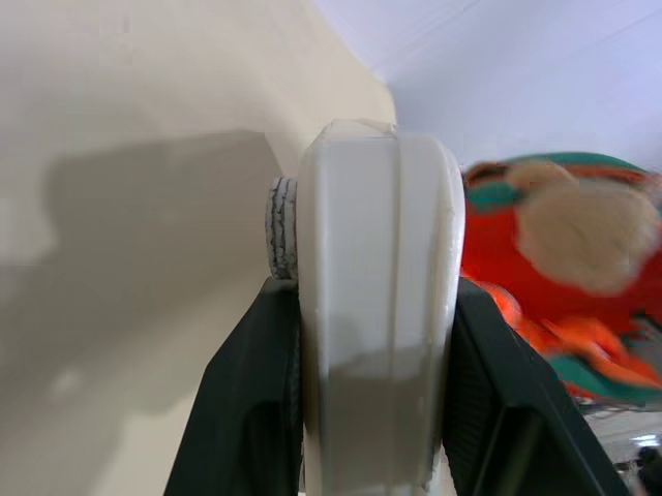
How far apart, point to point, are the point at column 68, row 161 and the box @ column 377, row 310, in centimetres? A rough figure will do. Looks like 11 cm.
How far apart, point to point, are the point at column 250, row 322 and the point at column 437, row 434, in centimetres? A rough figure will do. Looks like 4 cm.
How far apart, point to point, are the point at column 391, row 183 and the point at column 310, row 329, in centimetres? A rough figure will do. Looks like 3 cm.
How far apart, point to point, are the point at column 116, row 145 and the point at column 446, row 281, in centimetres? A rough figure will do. Looks like 13 cm.
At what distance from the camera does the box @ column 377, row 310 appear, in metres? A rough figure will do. Close to 0.07 m.
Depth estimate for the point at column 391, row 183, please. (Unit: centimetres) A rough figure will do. Estimated at 7 cm.
